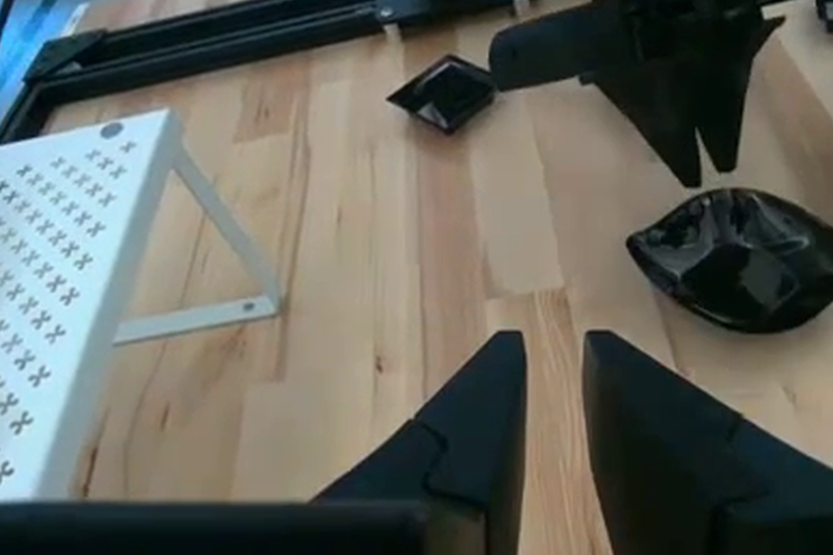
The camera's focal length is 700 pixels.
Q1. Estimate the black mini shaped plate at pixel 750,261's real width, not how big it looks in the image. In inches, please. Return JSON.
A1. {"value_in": 3}

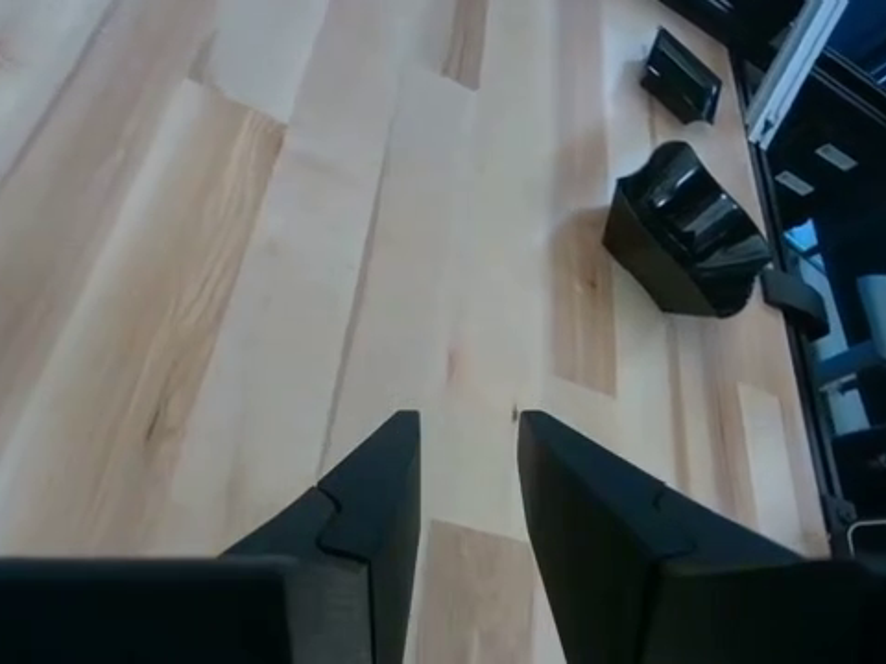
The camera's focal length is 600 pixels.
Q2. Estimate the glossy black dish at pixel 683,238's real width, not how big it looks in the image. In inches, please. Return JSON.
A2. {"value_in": 3}

